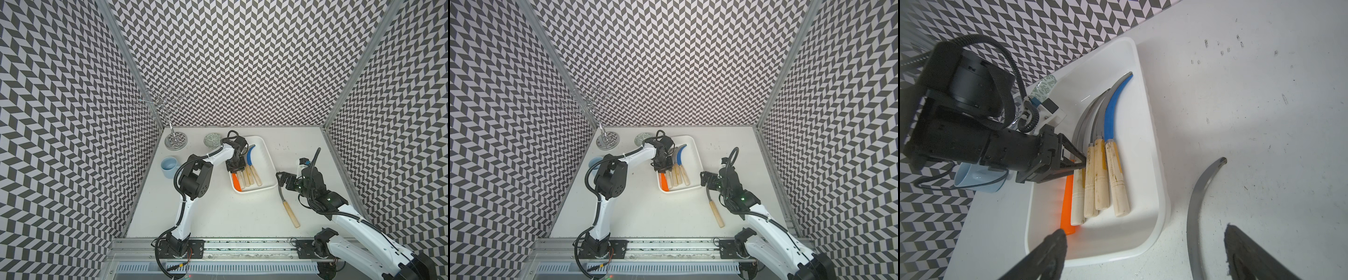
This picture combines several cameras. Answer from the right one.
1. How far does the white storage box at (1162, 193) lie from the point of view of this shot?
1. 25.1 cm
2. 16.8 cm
2. 16.8 cm
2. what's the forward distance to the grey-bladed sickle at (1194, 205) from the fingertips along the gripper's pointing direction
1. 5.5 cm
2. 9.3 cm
2. 9.3 cm
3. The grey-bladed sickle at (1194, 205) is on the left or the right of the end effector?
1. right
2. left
1. right
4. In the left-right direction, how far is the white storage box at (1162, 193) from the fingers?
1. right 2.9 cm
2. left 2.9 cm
1. right 2.9 cm
